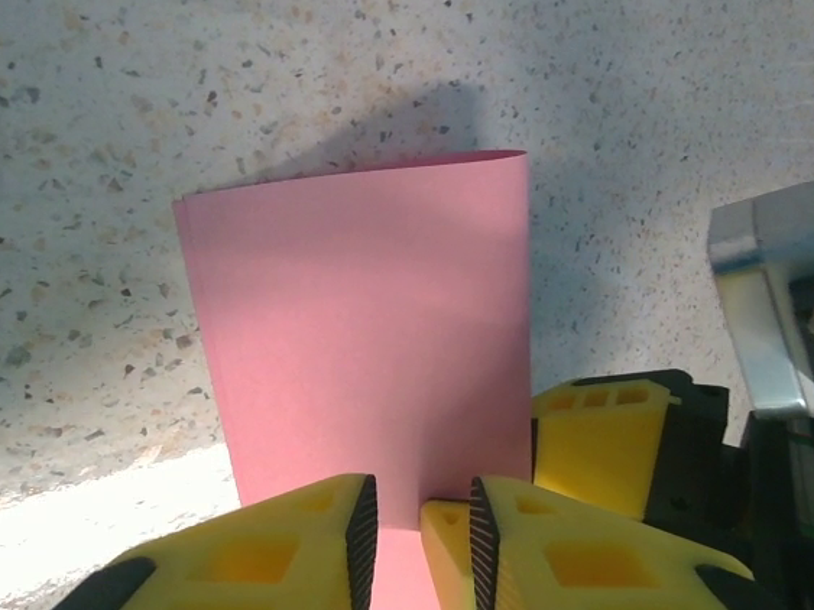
Measured against the claw, the pink paper near (360, 295) lies left.
Measured in the wrist cam image, the pink paper near (360, 295)'s vertical distance from the end effector's aim line is 9 mm up.
The forward distance from the fingertips along the approach axis to the pink paper near (360, 295) is 56 mm.
